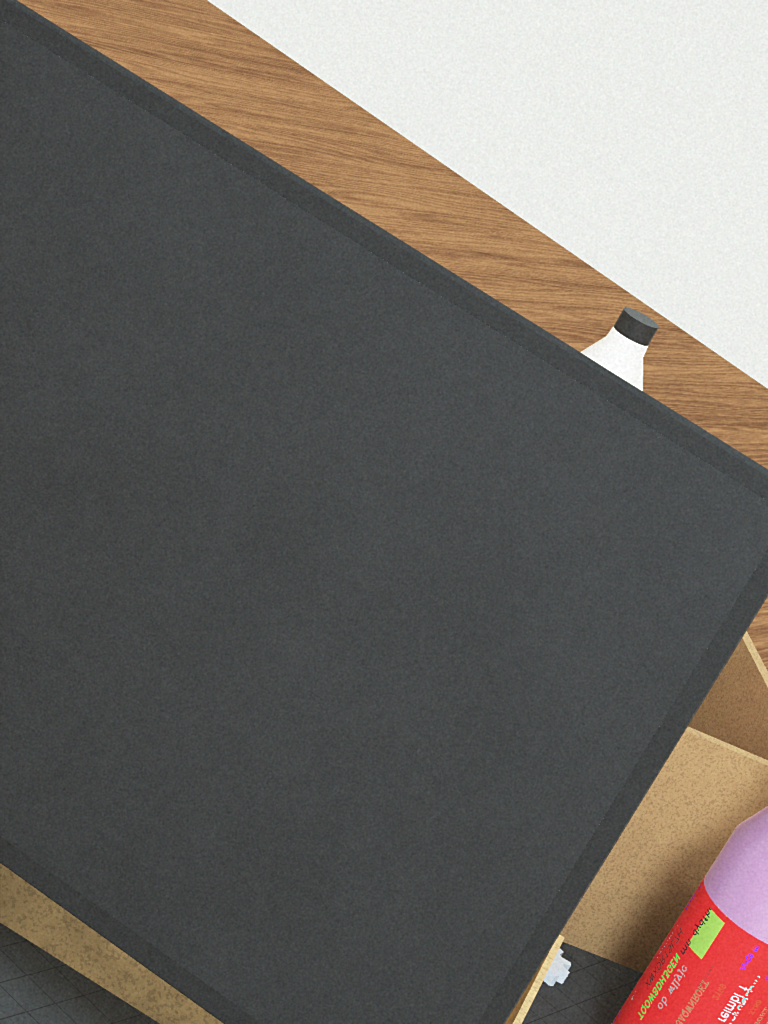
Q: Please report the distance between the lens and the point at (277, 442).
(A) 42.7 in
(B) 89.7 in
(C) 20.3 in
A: (A)
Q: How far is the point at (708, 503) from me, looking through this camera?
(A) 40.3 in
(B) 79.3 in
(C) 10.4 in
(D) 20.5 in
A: (A)
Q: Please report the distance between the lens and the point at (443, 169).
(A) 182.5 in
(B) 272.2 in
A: (B)
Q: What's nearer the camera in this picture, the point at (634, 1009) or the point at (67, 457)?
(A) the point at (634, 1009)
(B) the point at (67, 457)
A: (B)
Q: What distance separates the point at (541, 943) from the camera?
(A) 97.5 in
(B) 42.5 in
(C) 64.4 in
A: (B)
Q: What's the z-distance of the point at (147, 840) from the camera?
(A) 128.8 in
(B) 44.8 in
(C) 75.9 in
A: (B)
